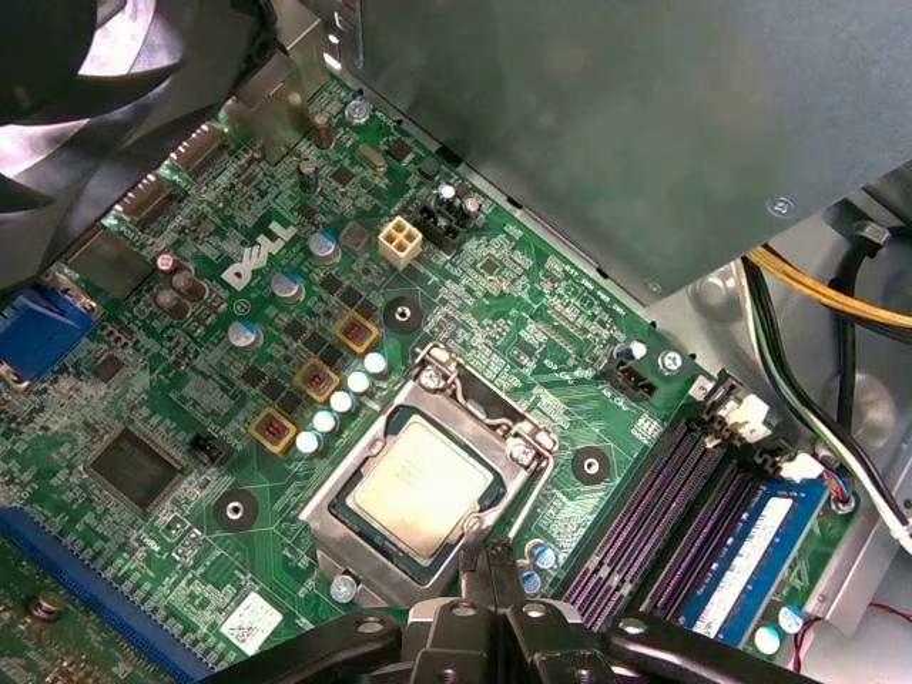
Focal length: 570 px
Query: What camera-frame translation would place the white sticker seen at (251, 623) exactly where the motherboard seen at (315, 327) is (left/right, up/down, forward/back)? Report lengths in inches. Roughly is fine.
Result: Right: 1 in, up: 3 in and forward: 1 in.
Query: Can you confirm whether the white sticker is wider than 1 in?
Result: No.
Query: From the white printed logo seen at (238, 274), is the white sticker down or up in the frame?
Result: Down.
